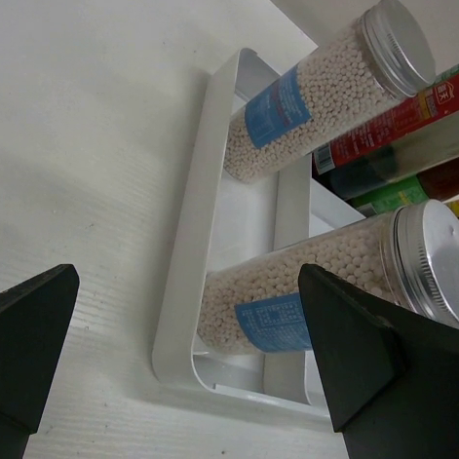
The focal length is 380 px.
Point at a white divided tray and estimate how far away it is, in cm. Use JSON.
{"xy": [232, 220], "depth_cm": 30.4}
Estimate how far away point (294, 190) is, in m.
0.328
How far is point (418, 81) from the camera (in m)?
0.214
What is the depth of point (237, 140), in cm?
29.4
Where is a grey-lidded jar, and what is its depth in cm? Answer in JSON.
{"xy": [377, 63], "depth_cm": 21.0}
